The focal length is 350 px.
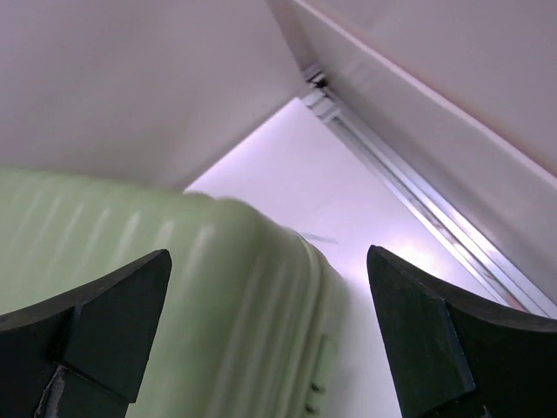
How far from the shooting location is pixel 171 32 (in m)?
0.41

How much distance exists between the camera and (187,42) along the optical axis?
42.2 cm

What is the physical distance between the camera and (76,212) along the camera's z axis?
0.28 metres

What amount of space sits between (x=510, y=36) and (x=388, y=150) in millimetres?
273

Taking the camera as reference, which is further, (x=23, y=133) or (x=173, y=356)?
(x=23, y=133)

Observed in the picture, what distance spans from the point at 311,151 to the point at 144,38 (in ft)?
0.84

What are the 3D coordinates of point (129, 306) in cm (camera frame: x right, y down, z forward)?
(-4.8, 3.1, 11.2)

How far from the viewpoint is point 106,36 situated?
384 millimetres

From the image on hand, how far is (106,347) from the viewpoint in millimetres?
98

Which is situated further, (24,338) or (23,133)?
(23,133)

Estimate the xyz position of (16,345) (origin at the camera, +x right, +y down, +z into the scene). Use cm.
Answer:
(-5.0, 2.6, 6.6)

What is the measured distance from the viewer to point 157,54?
418 millimetres

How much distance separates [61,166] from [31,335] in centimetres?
47.4

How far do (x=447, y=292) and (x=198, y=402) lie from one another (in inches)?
5.92

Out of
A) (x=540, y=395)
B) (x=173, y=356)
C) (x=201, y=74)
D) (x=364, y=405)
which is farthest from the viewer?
(x=201, y=74)

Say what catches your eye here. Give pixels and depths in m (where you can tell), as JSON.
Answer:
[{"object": "metal rail", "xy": [418, 196], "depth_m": 0.413}, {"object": "ribbed shell", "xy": [174, 287]}]

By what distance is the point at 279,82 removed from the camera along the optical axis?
0.51 meters

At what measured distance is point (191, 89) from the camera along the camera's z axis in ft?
1.53
